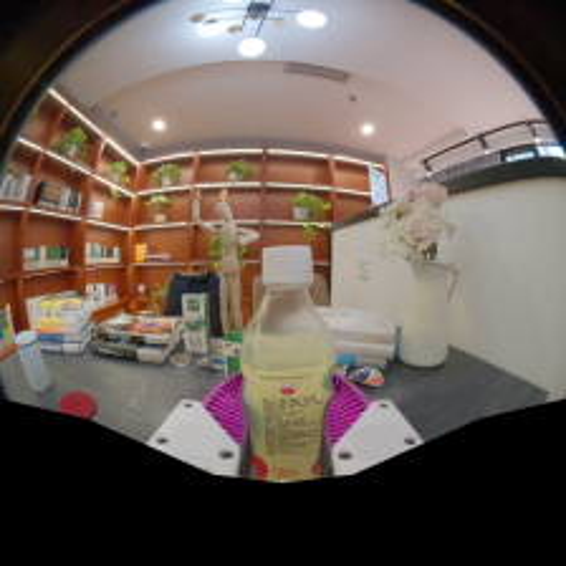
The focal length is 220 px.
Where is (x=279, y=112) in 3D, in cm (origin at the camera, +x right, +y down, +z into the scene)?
(-5.1, -165.2, 167.8)

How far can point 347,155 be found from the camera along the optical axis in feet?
7.578

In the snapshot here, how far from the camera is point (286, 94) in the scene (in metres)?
1.401

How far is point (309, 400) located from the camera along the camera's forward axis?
0.103 meters

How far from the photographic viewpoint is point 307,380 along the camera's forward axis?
10.2cm

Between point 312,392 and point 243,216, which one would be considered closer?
point 312,392

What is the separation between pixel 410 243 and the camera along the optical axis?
32.6 centimetres

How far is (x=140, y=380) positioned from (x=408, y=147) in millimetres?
3056

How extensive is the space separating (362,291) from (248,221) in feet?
5.488

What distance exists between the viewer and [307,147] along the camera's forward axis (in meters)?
2.257

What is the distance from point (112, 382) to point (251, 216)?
2.333 metres

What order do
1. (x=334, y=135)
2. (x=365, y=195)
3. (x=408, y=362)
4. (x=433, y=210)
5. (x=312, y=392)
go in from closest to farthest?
(x=312, y=392), (x=433, y=210), (x=408, y=362), (x=334, y=135), (x=365, y=195)

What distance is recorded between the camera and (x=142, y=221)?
2.280m

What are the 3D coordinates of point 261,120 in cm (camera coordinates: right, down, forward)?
(-23.5, -165.7, 180.2)

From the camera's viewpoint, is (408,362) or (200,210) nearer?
(408,362)

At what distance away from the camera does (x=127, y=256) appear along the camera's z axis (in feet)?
7.256

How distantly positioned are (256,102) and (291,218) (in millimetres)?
1379
